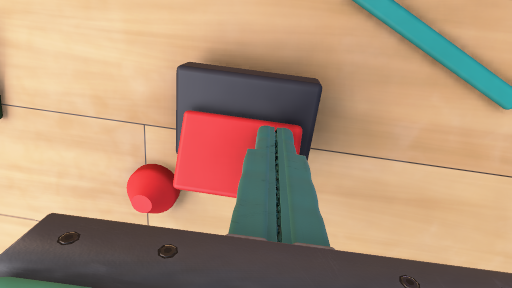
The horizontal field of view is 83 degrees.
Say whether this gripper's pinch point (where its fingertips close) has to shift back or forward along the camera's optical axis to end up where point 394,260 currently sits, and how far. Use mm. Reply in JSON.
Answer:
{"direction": "back", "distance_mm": 131}

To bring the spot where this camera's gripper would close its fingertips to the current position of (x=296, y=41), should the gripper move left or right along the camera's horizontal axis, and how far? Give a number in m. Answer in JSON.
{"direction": "right", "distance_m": 0.021}

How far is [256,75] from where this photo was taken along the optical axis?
0.703 ft

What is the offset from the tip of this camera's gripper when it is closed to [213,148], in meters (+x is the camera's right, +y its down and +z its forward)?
(-0.044, 0.004, 0.006)

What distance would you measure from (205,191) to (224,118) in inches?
2.18

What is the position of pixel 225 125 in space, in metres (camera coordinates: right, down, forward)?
(-0.023, -0.014, 0.215)

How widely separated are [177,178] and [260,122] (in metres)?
0.074

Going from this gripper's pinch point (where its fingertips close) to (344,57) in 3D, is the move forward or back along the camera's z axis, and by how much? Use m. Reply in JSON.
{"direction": "forward", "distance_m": 0.033}

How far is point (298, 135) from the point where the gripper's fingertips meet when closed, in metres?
0.020

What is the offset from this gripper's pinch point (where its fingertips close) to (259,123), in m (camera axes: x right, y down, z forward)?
(-0.010, -0.014, 0.006)

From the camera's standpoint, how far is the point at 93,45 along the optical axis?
0.257 meters

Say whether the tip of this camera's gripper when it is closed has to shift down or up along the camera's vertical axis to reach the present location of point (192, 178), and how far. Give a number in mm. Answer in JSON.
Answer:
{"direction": "down", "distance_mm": 26}

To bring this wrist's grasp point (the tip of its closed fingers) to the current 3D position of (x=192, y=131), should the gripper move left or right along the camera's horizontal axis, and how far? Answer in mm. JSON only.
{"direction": "left", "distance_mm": 59}

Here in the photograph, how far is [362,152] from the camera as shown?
0.888 feet

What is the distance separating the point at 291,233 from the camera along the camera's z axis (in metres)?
0.098

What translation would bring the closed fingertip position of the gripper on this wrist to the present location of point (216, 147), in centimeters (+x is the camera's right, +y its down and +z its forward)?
(-4.1, 0.4, 0.6)

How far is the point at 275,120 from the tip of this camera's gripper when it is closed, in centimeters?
2.3

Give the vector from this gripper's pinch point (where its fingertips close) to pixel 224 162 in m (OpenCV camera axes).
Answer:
(-0.035, 0.015, 0.006)

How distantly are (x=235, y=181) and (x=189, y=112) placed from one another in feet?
0.202

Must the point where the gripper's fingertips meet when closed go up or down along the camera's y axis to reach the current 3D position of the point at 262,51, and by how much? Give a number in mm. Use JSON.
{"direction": "up", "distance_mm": 77}
